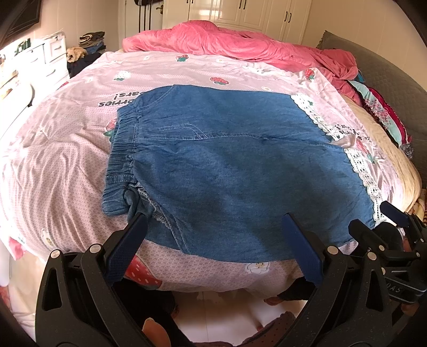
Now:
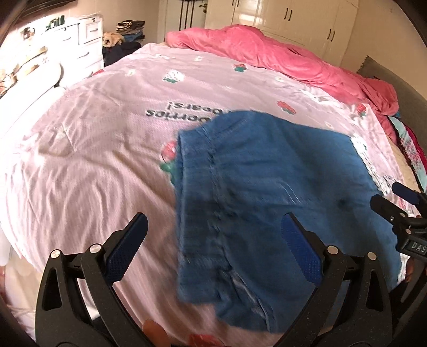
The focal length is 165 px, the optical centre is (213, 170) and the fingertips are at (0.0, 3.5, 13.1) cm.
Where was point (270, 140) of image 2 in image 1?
[188, 101]
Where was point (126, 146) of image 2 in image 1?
[84, 128]
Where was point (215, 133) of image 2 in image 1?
[142, 104]
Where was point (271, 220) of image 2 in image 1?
[175, 150]
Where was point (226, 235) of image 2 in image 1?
[137, 161]
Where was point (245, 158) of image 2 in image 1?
[161, 115]
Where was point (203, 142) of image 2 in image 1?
[133, 112]
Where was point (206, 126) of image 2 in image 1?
[135, 101]
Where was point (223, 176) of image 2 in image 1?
[142, 128]
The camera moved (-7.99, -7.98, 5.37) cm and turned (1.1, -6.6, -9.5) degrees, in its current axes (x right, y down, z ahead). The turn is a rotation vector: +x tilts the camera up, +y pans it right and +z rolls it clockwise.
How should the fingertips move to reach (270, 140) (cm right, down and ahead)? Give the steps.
Match in image 1: (188, 101)
Lens distortion: too large to triangulate
Depth by eye ≈ 23.4 cm
Right of the camera ≈ 8.6 cm
Down from the camera ≈ -4.4 cm
From the fingertips = (right, down, depth) - fingertips = (8.6, -4.4, 23.4) - (0.0, 3.5, 13.1) = (8.6, -7.9, 10.3) cm
Between the fingers? no
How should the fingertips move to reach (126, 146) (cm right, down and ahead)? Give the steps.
Match in image 1: (84, 128)
Lens distortion: too large to triangulate
Depth by eye ≈ 21.0 cm
Right of the camera ≈ -12.3 cm
Down from the camera ≈ -3.4 cm
From the fingertips = (right, down, depth) - fingertips = (-12.3, -3.4, 21.0) - (0.0, 3.5, 13.1) = (-12.3, -6.9, 7.9) cm
Between the fingers? no
